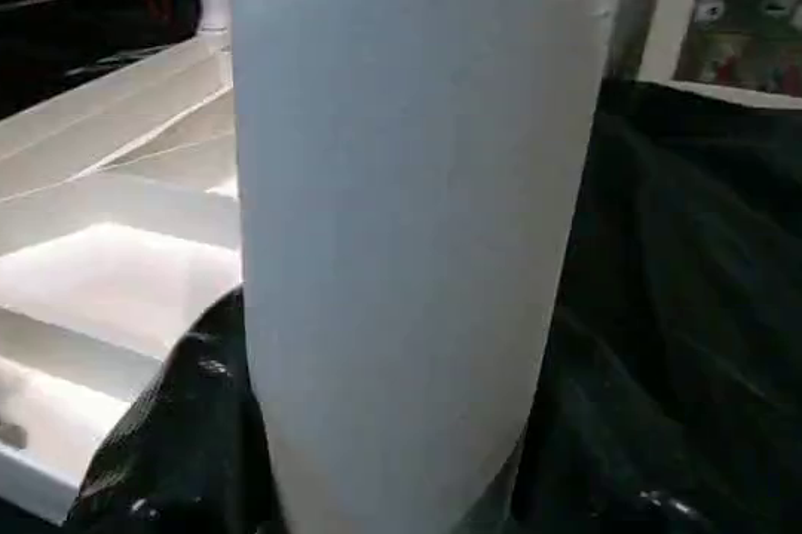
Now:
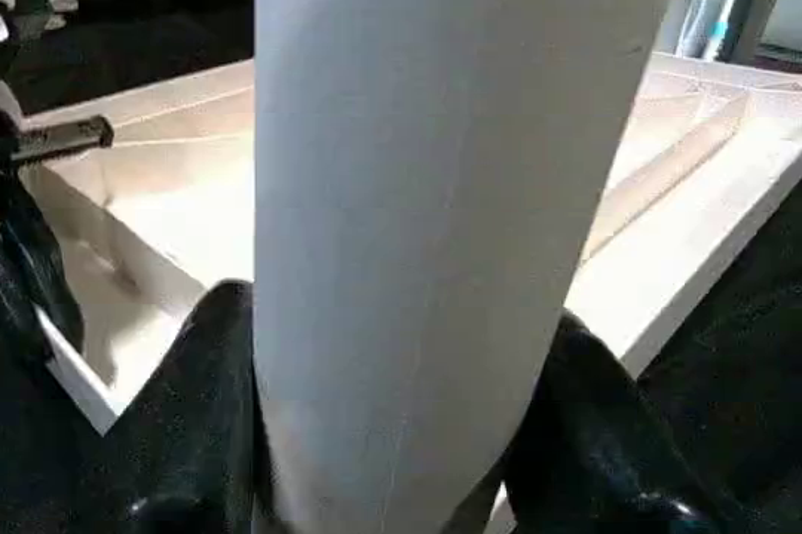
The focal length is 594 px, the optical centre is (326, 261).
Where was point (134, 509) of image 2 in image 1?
on the gripper
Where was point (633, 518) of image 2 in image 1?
on the gripper
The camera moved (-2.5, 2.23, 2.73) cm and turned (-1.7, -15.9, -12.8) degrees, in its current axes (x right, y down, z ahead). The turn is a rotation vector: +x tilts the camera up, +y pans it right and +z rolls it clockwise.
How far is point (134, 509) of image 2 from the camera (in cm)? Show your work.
Same point in image 1: it moves with the camera, so can't triangulate
Depth by eye ≈ 5.0 cm
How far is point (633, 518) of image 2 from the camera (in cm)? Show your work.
Same point in image 1: it moves with the camera, so can't triangulate
Depth by eye ≈ 5.3 cm
